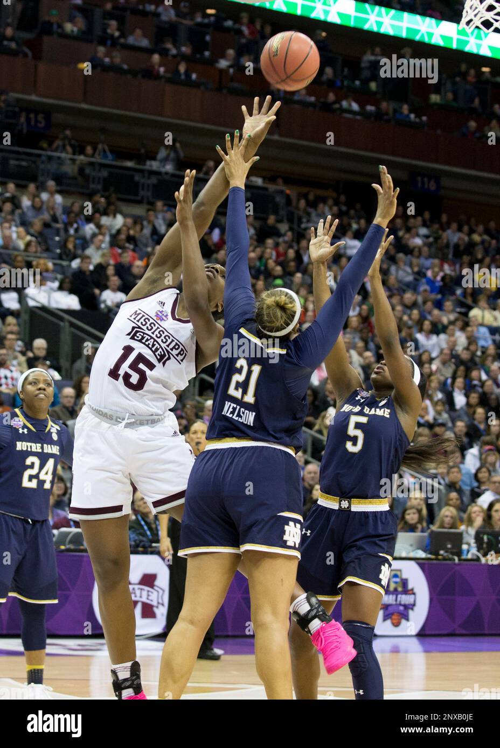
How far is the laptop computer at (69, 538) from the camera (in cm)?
1036.7
